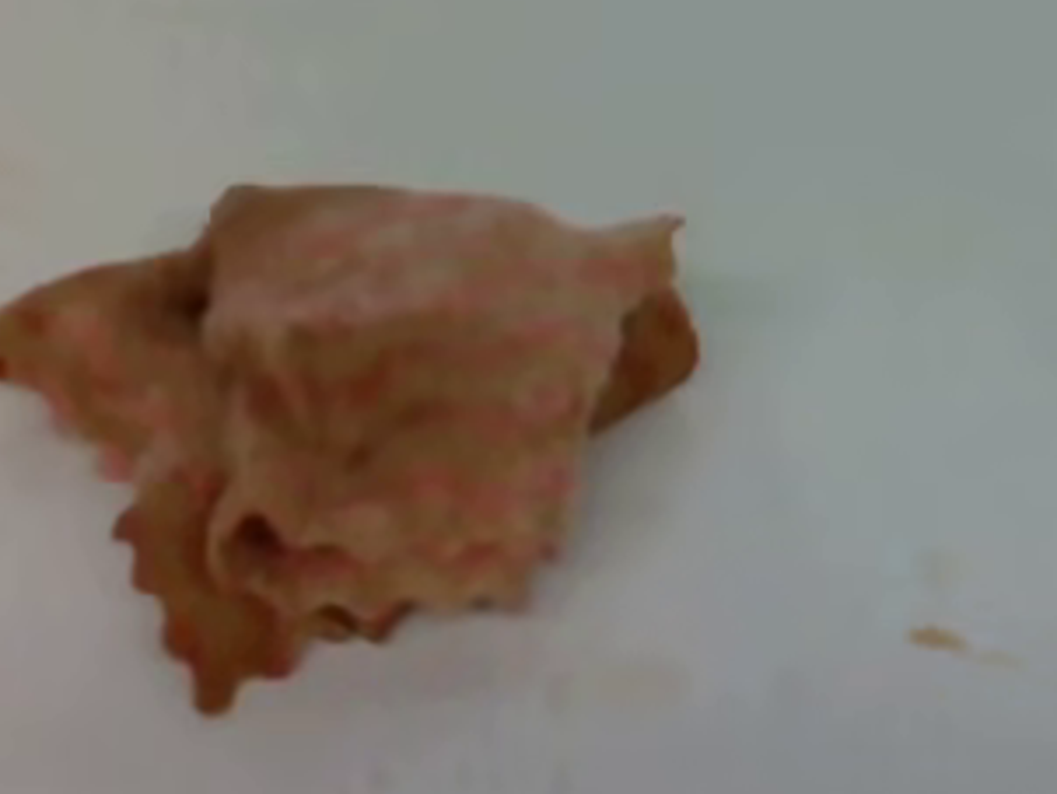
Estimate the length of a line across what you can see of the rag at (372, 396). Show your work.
True size ≈ 8.9 cm
Edges: (117, 525), (668, 249)
Apparent size = √((668 − 117)² + (525 − 249)²) = 616 px
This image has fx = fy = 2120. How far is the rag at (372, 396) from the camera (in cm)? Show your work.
Depth = focal length × true size ÷ apparent size = 2120 × 8.9 ÷ 616 = 30.6 cm
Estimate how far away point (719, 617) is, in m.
0.300
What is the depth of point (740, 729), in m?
0.286
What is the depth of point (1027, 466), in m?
0.326
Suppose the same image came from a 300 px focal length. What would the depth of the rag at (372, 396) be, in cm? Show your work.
Depth = focal length × true size ÷ apparent size = 300 × 8.9 ÷ 616 = 4.3 cm
